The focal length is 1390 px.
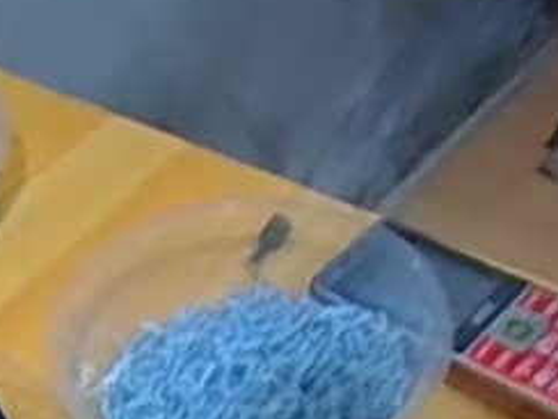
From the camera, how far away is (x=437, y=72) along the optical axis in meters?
1.433

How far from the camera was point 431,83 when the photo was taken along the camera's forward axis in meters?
1.439

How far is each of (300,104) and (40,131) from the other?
514 mm

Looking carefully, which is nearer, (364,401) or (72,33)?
(364,401)

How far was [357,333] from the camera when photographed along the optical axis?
55.4cm

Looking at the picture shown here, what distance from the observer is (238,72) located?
3.749 feet

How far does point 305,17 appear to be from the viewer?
3.846ft

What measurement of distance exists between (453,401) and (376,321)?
43mm

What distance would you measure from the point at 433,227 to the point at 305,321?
89.9cm

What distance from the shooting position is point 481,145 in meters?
1.481

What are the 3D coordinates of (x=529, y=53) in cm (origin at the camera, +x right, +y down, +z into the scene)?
(26.4, -16.4, 151.9)

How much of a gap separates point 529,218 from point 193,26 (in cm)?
51.8

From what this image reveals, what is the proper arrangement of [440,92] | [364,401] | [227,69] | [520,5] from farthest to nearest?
[520,5]
[440,92]
[227,69]
[364,401]

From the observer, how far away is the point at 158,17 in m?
1.042

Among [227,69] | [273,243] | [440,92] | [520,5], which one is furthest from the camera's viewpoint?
[520,5]

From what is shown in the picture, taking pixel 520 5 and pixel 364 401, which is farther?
pixel 520 5

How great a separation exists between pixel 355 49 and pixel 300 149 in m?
0.112

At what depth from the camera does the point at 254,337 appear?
0.565 m

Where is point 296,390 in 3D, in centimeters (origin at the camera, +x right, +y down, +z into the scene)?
(0.7, 7.0, 54.4)

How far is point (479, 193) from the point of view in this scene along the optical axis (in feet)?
4.720

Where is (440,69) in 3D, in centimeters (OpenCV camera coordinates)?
(16.1, -14.0, 143.2)

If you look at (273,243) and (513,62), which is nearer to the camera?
(273,243)

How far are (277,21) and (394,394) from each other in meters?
0.658
